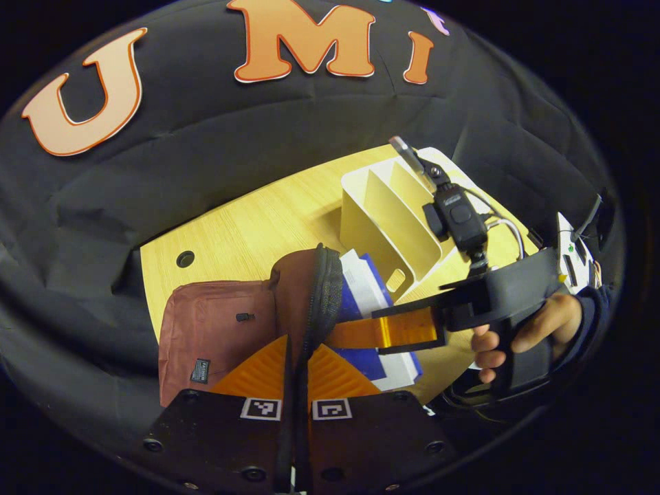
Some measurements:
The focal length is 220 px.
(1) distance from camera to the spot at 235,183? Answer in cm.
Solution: 52.4
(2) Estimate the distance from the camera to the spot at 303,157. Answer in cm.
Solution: 60.8
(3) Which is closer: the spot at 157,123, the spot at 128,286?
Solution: spot at 157,123
